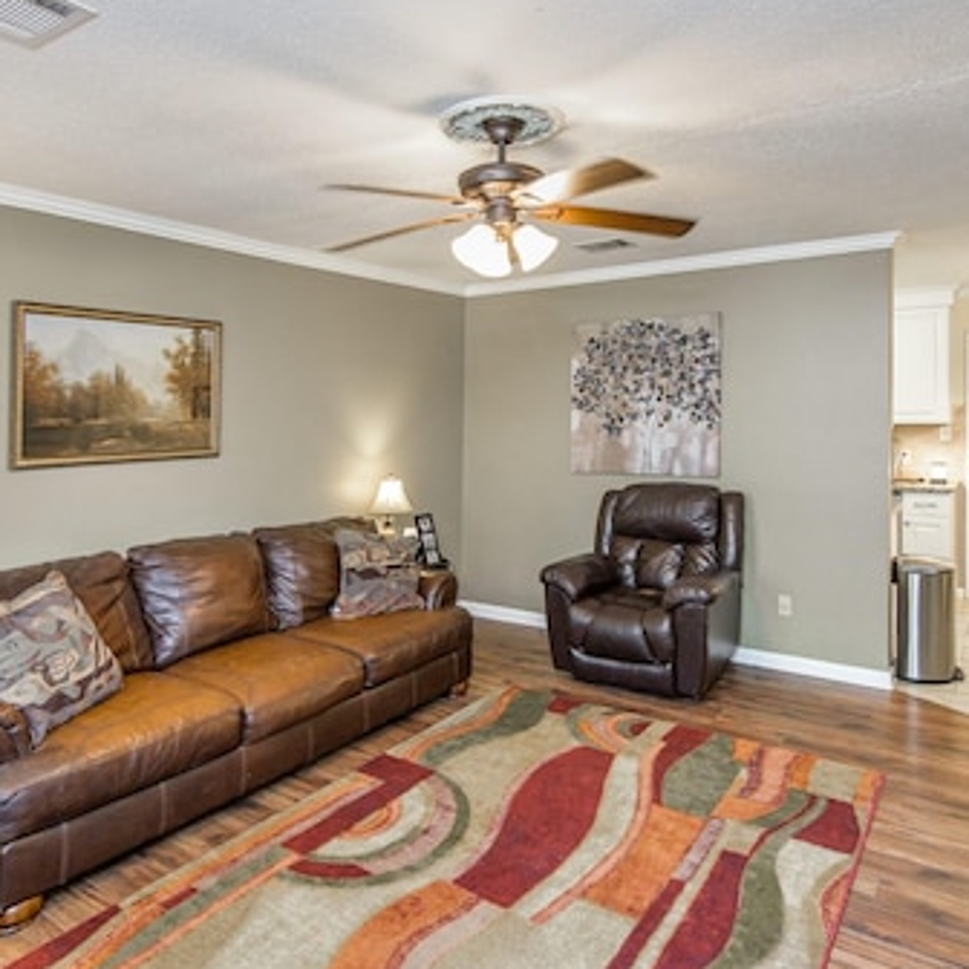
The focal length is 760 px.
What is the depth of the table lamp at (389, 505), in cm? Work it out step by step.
Endpoints: (391, 474), (391, 536)
Actual size ~ 39.8 cm
Size in the image = 536 - 474 = 62 px
Depth = focal length * actual size / size in the image = 760 * 39.8 / 62 = 487.9 cm
